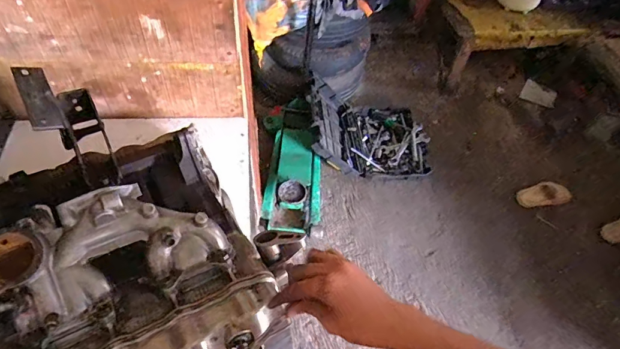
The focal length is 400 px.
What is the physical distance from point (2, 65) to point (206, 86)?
416mm

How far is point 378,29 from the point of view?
2214mm

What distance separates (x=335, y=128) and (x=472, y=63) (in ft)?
2.965

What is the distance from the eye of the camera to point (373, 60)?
2.268 metres

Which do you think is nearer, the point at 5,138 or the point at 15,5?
the point at 15,5

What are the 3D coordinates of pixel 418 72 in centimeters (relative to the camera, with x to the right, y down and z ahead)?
(58.9, -55.7, 216.4)

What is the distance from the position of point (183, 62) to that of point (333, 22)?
897 mm

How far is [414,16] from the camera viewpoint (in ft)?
6.889

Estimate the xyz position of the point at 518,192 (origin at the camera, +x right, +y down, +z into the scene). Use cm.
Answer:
(92.6, 7.8, 176.1)

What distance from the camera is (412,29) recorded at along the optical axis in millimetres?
2120

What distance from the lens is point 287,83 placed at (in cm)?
185.0

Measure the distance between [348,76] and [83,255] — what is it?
1619 mm

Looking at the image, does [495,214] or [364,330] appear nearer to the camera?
[364,330]

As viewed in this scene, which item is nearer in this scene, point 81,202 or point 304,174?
point 81,202

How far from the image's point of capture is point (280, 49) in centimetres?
175.7

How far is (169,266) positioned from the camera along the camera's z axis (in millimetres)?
485

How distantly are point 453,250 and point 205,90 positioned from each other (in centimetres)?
120.1

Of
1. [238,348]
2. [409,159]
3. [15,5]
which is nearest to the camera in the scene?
[238,348]

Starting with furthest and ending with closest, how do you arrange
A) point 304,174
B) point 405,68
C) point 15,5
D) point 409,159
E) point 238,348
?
point 405,68 → point 409,159 → point 304,174 → point 15,5 → point 238,348

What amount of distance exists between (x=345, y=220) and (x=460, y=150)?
92.0cm

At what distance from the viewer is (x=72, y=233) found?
1.488 feet

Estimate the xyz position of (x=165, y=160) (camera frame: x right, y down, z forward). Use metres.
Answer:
(-0.245, -0.024, 0.672)

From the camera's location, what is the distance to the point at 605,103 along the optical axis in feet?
6.151
